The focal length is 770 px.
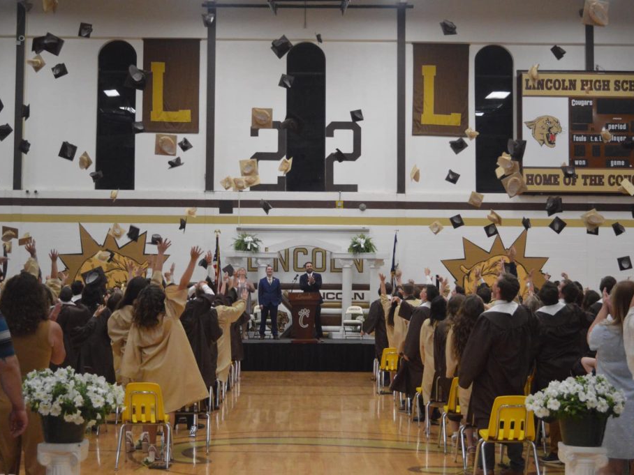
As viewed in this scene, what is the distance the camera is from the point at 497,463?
7416 mm

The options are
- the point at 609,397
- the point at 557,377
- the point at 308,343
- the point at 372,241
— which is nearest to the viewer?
the point at 609,397

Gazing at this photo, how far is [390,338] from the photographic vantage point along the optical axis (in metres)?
11.8

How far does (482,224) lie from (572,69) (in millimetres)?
4679

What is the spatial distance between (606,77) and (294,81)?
766cm

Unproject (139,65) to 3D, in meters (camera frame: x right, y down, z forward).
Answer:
(-4.47, -4.32, 19.42)

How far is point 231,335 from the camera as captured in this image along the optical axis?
471 inches

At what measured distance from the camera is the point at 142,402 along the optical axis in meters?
6.46

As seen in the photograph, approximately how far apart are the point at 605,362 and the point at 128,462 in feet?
14.9

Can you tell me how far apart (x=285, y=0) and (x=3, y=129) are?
7442 mm

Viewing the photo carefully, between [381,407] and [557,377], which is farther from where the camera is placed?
[381,407]

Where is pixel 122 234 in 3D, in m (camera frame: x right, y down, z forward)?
(-4.75, -0.07, 18.84)

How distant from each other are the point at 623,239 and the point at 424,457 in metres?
13.3

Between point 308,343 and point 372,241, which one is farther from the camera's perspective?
point 372,241

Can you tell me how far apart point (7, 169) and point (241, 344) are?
976cm

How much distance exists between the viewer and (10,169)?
19.3m

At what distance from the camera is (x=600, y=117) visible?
60.8 feet

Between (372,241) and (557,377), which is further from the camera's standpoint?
(372,241)

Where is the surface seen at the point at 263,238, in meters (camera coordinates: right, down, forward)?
(-1.31, 0.03, 18.85)

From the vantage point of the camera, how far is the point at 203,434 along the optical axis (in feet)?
29.0

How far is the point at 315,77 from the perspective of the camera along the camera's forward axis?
19.6 m

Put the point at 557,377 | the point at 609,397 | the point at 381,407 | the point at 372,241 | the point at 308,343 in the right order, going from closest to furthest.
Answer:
the point at 609,397 → the point at 557,377 → the point at 381,407 → the point at 308,343 → the point at 372,241

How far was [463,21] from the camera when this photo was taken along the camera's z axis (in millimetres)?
19610
